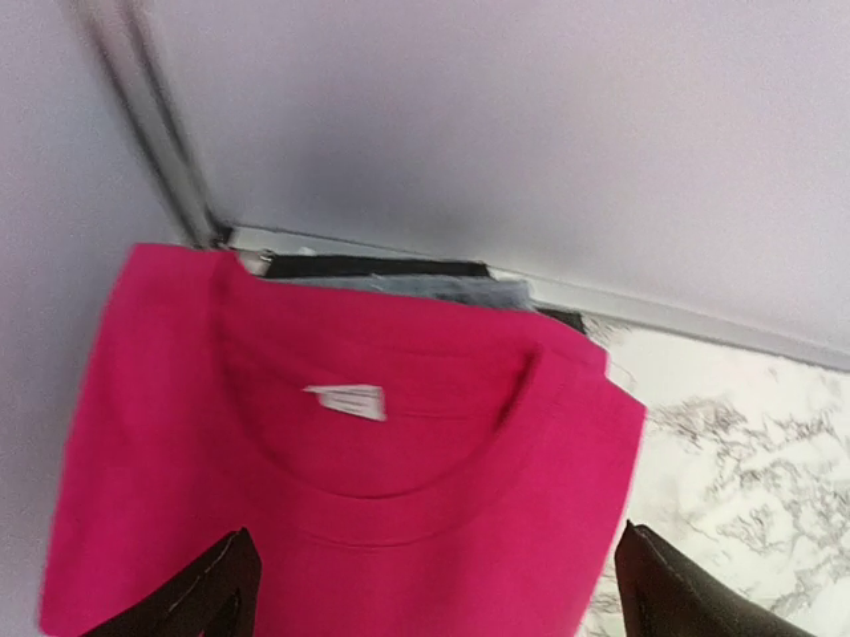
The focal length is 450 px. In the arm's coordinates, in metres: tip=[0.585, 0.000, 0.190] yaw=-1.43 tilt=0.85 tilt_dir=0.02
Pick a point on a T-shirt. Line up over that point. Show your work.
T-shirt: at (449, 510)
Spot straight below the gripper: (407, 537)
Gap right in the picture ≈ 0.019 m
Gap up in the picture ≈ 0.013 m
Picture right, in the arm's axes = (cos(yaw), sin(yaw)) = (cos(-1.43), sin(-1.43)) = (0.140, -0.990)
Picture up, in the arm's axes = (-sin(yaw), cos(yaw)) = (0.990, 0.140)
Move = gap right × picture right + gap up × picture up = 0.019 × (0.140, -0.990) + 0.013 × (0.990, 0.140) = (0.016, -0.017) m
Goal = tip + move = (0.585, 0.000) + (0.016, -0.017) = (0.601, -0.017) m
Length of the move = √(0.016² + (-0.017)²) = 0.023 m
Lined up before the move (within 0.02 m)? 0.023 ≥ 0.02, so no
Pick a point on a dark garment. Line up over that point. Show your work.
Dark garment: at (287, 266)
Spot straight below the gripper: (407, 537)
Gap right in the picture ≈ -0.077 m
Gap up in the picture ≈ 0.158 m
Picture right, in the arm's axes = (cos(yaw), sin(yaw)) = (cos(-1.43), sin(-1.43)) = (0.140, -0.990)
Picture up, in the arm's axes = (-sin(yaw), cos(yaw)) = (0.990, 0.140)
Move = gap right × picture right + gap up × picture up = -0.077 × (0.140, -0.990) + 0.158 × (0.990, 0.140) = (0.146, 0.098) m
Goal = tip + move = (0.585, 0.000) + (0.146, 0.098) = (0.731, 0.098) m
Length of the move = √(0.146² + 0.098²) = 0.176 m
Lined up before the move (within 0.02 m)? 0.176 ≥ 0.02, so no
